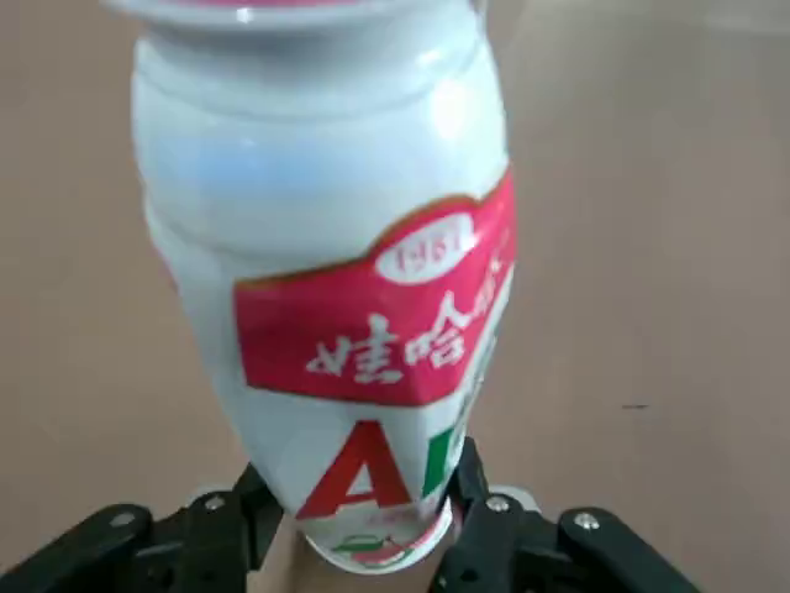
On the wrist cam picture, the bottle is away from where the fingers aim, vertically, by 3 in up.
